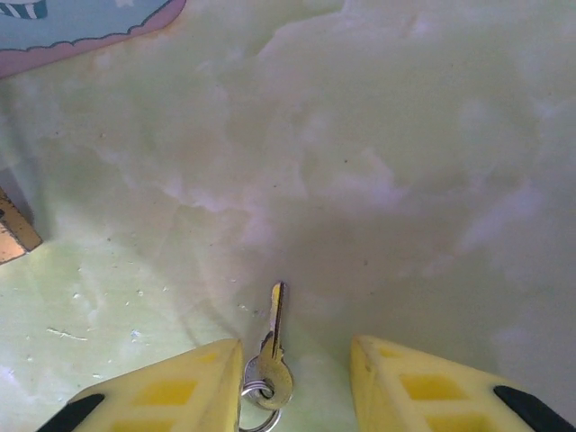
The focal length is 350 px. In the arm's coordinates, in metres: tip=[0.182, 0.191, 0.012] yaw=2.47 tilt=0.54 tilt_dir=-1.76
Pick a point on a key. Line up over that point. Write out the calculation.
Key: pixel (274, 346)
Going straight down, the gripper lands at: (301, 348)
Error right in the image ≈ -0.008 m
Error up in the image ≈ 0.000 m
Image right, in the arm's axes = (cos(yaw), sin(yaw)) = (cos(2.47), sin(2.47)) = (-0.783, 0.622)
Image up, in the arm's axes = (-sin(yaw), cos(yaw)) = (-0.622, -0.783)
Move = error right · image right + error up · image up = -0.008 · (-0.783, 0.622) + 0.000 · (-0.622, -0.783) = (0.006, -0.005) m
New position = tip + move = (0.182, 0.191) + (0.006, -0.005) = (0.188, 0.186) m
Distance to move = √(0.006² + (-0.005)²) = 0.008 m
Lined up before the move (within 0.02 m)? 0.008 < 0.02, so yes
